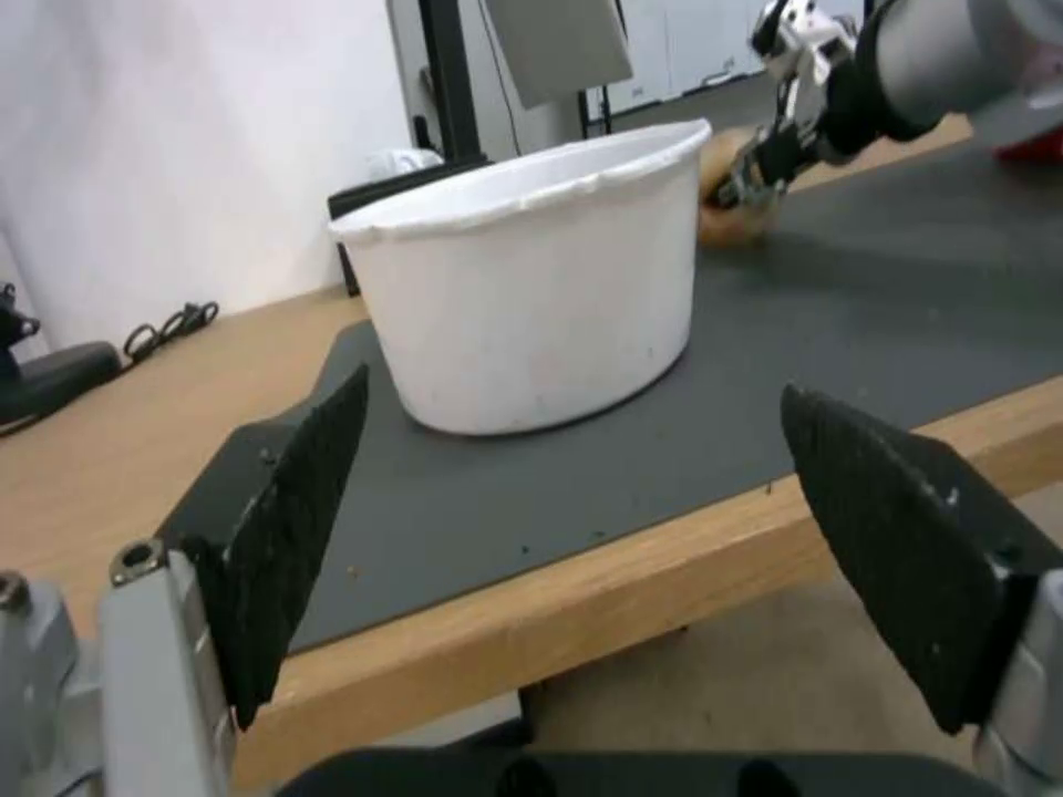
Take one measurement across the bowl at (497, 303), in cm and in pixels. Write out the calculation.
Physical size: about 17.7 cm
Opposite edges: (379, 339), (696, 243)
Size in pixels = sqrt((696 - 379)^2 + (339 - 243)^2) = 331 px
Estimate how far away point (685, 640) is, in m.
1.21
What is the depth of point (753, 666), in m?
1.13
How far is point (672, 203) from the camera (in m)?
0.26
